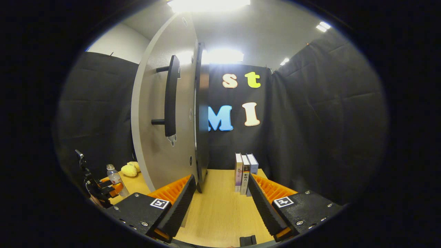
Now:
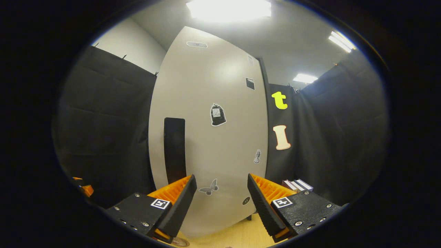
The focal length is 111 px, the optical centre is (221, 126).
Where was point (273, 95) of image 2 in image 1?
[246, 75]
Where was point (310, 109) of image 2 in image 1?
[283, 87]
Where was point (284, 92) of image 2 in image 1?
[259, 72]
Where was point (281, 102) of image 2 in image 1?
[254, 81]
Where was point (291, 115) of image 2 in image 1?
[264, 93]
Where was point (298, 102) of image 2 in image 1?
[272, 81]
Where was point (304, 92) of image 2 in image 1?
[278, 72]
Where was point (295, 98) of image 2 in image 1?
[270, 78]
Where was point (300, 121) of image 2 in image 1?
[275, 101]
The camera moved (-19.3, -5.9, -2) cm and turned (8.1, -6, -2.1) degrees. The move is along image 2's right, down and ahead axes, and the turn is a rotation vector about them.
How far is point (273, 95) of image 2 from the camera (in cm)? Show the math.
Match in image 1: (246, 75)
Lens distortion: too large to triangulate
Depth ≈ 116.4 cm
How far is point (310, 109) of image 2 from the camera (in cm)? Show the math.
Match in image 1: (283, 87)
Lens distortion: too large to triangulate
Depth ≈ 81.4 cm
